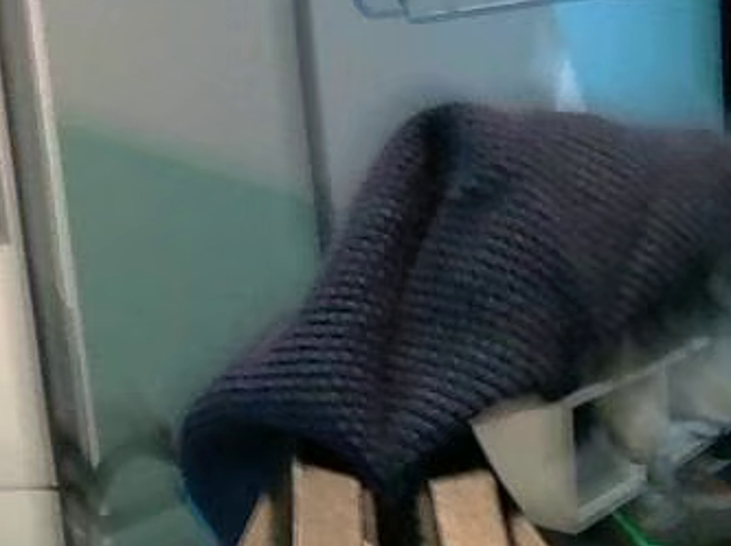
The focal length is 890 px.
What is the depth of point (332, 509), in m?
0.08
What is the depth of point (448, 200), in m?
0.10
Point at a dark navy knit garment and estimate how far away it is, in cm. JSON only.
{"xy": [508, 240], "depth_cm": 9.0}
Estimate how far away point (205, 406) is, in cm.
10.1
